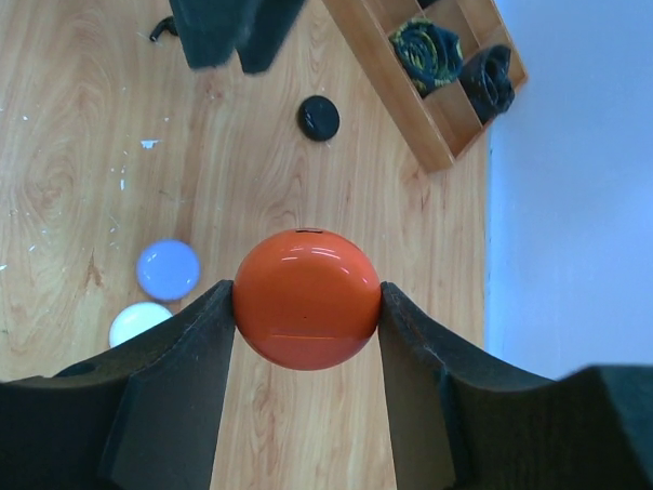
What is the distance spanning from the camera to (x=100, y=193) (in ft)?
1.074

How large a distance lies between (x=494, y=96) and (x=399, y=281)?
11.24 inches

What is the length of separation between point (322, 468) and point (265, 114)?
362mm

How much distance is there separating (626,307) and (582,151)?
0.212m

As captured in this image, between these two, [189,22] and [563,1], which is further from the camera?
[563,1]

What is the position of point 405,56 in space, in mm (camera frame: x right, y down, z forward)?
(94, -222, 491)

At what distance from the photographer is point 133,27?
0.352 m

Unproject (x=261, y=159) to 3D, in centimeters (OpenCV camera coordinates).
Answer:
(-6.5, -8.4, 41.4)

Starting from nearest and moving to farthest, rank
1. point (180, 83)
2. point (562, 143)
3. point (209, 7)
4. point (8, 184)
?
point (209, 7) → point (8, 184) → point (180, 83) → point (562, 143)

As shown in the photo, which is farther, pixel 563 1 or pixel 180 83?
pixel 563 1

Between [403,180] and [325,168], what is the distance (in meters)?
0.122

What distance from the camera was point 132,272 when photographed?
337mm

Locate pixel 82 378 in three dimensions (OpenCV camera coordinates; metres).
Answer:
(-0.039, 0.021, 0.067)

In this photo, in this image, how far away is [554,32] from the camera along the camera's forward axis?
62.3 cm

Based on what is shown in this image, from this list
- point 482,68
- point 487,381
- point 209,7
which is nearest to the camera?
point 487,381

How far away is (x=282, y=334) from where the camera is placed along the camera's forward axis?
13.2 cm

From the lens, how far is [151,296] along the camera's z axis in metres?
0.344

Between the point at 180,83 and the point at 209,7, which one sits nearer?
the point at 209,7

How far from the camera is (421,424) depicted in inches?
3.33

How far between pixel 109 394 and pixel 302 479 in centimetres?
40.7

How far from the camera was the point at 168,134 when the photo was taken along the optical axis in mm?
363

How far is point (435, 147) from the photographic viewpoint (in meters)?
0.517

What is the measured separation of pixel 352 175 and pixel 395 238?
0.095 meters
